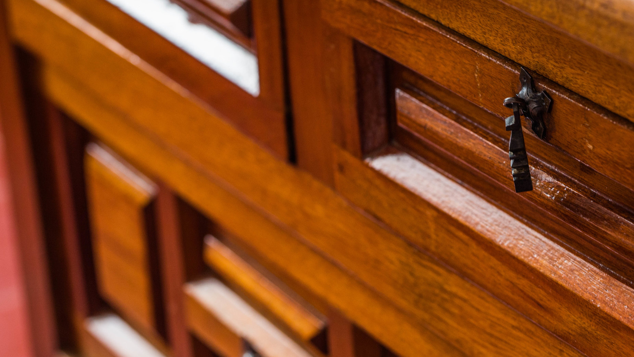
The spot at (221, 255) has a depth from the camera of 140 centimetres.
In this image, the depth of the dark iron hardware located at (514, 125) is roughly 93 centimetres.
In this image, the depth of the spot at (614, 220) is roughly 95 centimetres.
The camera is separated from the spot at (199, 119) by 129 centimetres.
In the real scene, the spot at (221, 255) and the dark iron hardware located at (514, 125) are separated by 54 centimetres, point to point.
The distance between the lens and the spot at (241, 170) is 127 centimetres.
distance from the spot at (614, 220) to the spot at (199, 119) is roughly 46 centimetres
